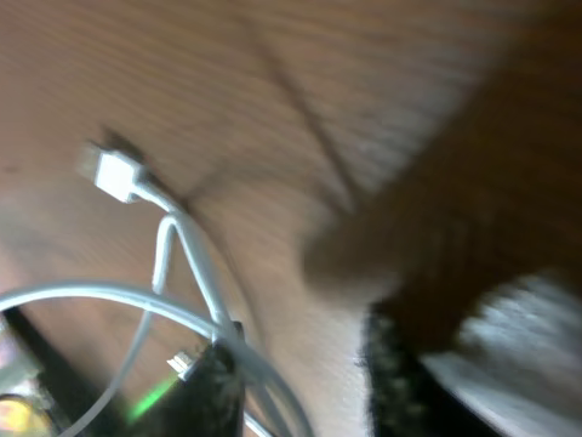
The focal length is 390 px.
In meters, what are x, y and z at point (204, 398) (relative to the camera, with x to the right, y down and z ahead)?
(-0.014, 0.029, 0.064)

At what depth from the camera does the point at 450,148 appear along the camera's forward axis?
6.4 centimetres

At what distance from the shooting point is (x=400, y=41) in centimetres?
6.2

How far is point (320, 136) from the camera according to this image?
3.04 inches

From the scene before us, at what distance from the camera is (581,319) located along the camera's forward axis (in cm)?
6.2

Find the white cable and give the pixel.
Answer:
(194, 262)

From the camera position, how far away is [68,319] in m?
0.297

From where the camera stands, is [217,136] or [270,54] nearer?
[270,54]

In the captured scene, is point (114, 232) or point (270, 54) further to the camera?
point (114, 232)

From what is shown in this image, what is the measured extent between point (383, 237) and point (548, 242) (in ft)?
0.096

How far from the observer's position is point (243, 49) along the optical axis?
0.083 m

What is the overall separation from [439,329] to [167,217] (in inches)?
3.45

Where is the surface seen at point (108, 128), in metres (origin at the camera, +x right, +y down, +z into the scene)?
(-0.062, -0.031, 0.135)

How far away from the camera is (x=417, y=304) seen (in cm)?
8.2

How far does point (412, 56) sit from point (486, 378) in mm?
64

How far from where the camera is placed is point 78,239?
20.1 cm

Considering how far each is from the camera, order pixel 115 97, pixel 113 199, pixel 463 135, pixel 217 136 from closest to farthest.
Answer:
pixel 463 135, pixel 217 136, pixel 115 97, pixel 113 199

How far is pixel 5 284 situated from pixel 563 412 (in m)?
0.485
